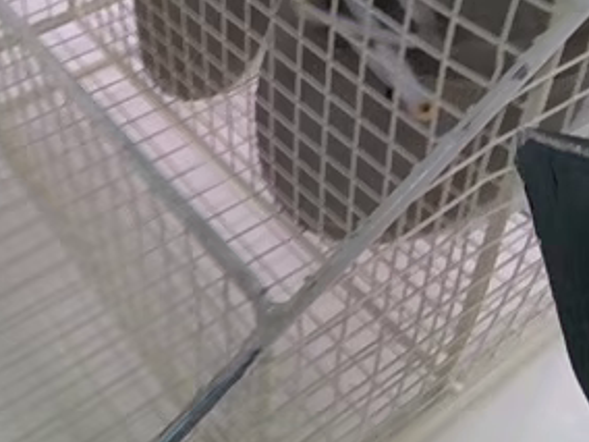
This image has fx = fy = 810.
Along the camera's viewing axis, the surface at <492, 420> is 28 centimetres out.
The actual distance between the surface at <108, 389> and the surface at <19, 322> is close to 5 centimetres.
The camera is separated from the surface at <108, 389> by 29 centimetres.
The direct distance between the surface at <25, 243> and the surface at <81, 262> works out to 3 centimetres.
